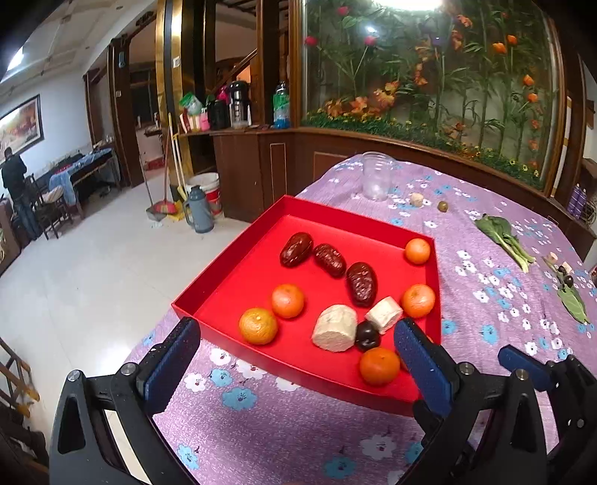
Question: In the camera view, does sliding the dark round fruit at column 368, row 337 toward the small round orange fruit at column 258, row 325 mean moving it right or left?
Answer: Left

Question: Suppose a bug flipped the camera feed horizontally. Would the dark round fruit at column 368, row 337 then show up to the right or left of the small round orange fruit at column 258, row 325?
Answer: Left

